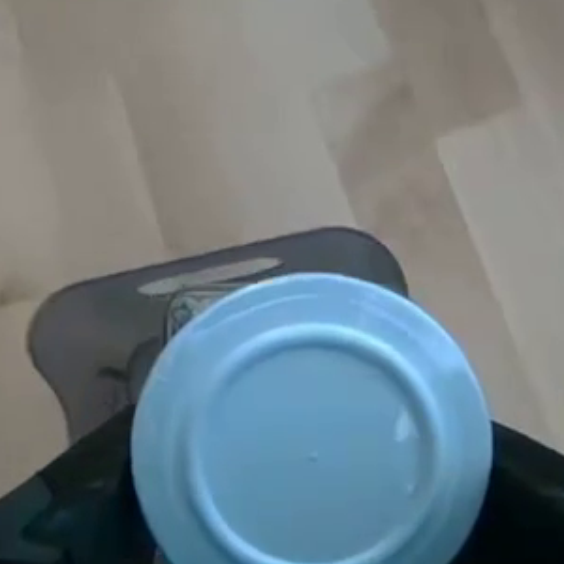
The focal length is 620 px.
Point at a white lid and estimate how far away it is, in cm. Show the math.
Position in the image: (313, 425)
Edges: (152, 531), (470, 372)
Size in the image = √((470 − 152)² + (531 − 372)²) = 356 px
Physical size ≈ 4.5 cm
Depth = focal length × physical size ÷ size in the image = 620 × 4.5 ÷ 356 = 7.8 cm
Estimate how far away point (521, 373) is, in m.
0.275
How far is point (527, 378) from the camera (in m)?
0.274
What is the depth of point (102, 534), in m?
0.068
